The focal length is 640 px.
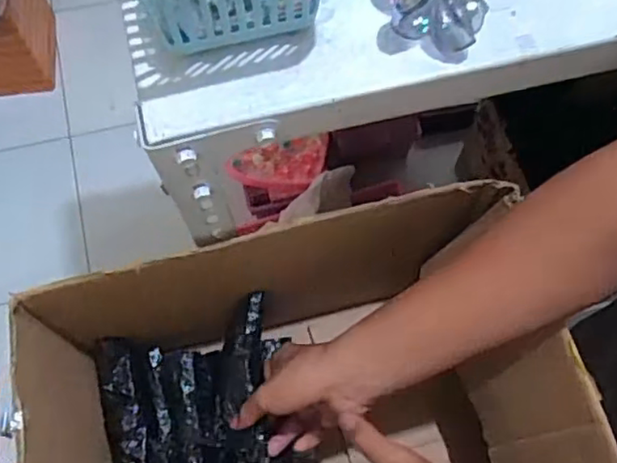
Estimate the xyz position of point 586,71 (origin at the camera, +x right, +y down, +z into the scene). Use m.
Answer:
(0.189, -0.107, 0.426)

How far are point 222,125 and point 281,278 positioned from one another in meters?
0.23

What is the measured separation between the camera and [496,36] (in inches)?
15.75

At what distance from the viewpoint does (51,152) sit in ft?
5.30

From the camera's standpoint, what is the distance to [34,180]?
161.0 centimetres

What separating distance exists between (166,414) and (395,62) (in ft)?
1.35

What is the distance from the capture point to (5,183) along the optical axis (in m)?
1.58

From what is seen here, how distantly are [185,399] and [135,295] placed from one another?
139mm

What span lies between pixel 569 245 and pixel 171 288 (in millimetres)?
312

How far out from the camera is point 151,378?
0.62 m

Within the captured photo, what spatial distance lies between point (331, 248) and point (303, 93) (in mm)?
192

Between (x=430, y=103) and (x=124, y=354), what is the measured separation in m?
0.39

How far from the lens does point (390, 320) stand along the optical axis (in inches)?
17.96

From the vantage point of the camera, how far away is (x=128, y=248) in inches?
54.69

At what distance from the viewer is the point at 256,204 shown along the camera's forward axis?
79.0 centimetres

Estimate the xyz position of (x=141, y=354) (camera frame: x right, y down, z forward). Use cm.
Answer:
(-16.2, 12.2, 62.7)

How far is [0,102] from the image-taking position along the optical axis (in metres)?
1.61

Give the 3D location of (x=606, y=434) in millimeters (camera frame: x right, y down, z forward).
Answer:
(211, 143, 437)
